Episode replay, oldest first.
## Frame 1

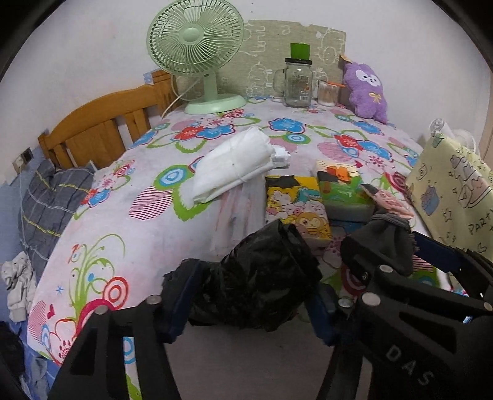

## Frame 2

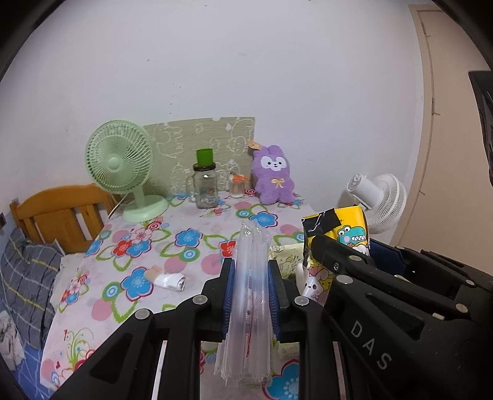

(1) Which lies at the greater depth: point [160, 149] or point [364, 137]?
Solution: point [364, 137]
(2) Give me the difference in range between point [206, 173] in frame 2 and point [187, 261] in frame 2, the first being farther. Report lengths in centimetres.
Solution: 15.8
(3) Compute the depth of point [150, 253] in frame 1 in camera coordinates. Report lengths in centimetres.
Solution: 14.8
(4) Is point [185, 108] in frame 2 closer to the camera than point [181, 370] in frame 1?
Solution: no
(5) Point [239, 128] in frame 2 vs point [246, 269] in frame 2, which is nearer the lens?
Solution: point [246, 269] in frame 2
